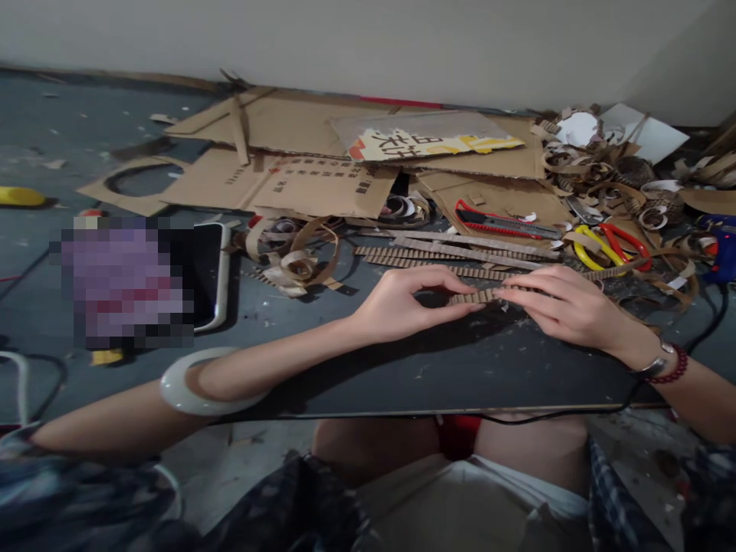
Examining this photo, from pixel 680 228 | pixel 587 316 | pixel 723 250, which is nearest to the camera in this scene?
pixel 587 316

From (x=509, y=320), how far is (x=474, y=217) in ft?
0.556

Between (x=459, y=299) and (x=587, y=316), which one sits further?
(x=459, y=299)

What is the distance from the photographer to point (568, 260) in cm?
24.7

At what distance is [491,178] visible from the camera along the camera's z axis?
0.312 meters

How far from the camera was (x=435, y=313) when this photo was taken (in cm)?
20.1

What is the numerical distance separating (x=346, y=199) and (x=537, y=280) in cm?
26.1

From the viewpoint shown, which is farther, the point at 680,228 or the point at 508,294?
the point at 680,228

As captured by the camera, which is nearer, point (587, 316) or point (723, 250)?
point (587, 316)

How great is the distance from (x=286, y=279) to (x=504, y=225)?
252 mm

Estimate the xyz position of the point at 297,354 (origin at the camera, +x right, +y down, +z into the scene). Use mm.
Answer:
(-47, 79, 225)

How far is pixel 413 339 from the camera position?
0.258 metres

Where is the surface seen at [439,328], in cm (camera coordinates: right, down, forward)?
(7.2, 7.5, 25.6)

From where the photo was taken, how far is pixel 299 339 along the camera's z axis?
0.235 meters

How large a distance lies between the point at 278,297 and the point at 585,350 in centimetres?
34.0

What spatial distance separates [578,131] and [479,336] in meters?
0.437

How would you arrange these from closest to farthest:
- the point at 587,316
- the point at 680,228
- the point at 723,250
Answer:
the point at 587,316, the point at 723,250, the point at 680,228

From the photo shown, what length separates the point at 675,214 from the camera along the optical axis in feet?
0.677

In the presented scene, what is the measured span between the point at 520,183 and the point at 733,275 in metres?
0.328

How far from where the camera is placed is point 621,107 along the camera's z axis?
29.7cm

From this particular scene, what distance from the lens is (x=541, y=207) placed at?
280mm

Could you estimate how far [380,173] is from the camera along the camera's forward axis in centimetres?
35.1

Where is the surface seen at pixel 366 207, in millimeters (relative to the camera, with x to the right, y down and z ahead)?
(0, -110, 320)
